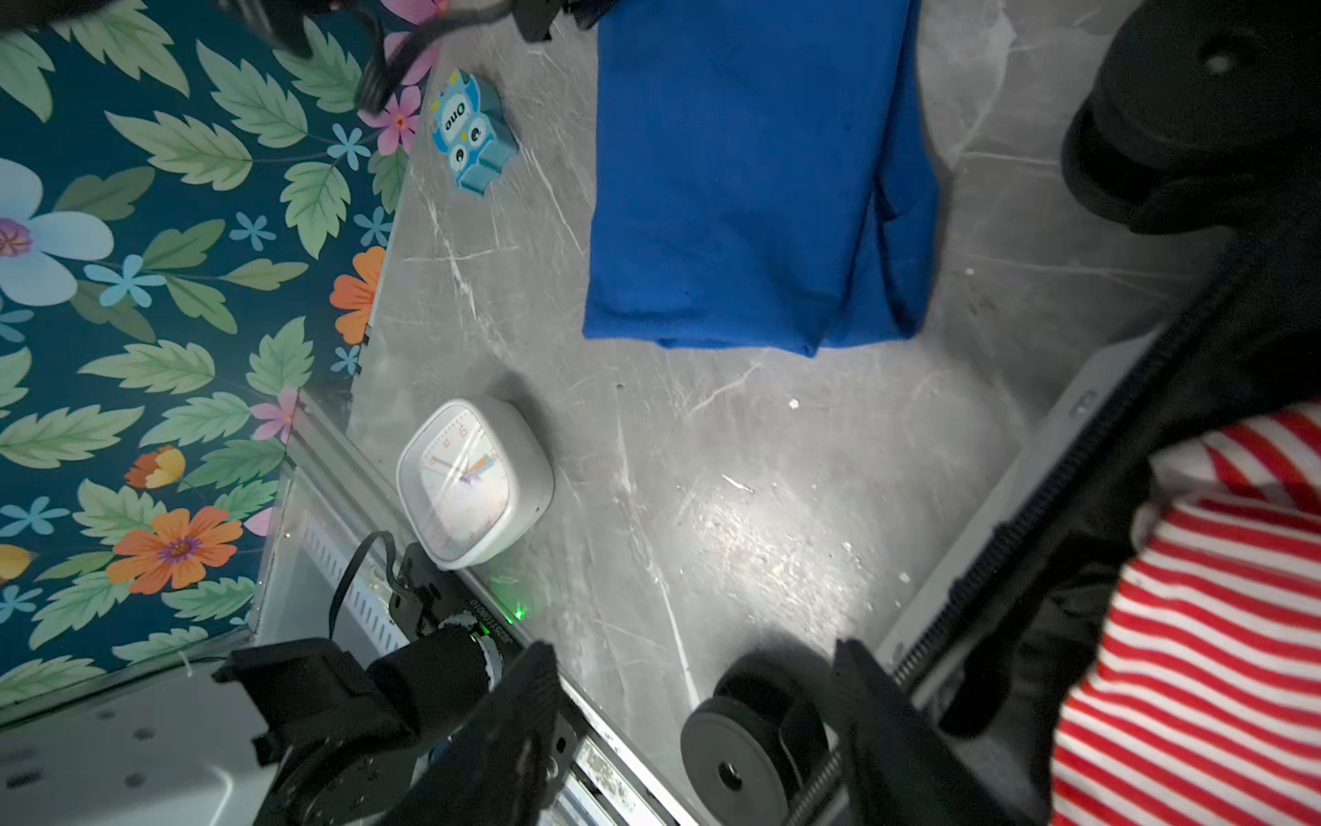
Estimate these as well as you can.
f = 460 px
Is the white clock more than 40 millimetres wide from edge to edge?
Yes
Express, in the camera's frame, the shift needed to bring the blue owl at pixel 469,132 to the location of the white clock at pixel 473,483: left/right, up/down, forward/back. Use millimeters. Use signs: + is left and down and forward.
(-9, 222, -12)
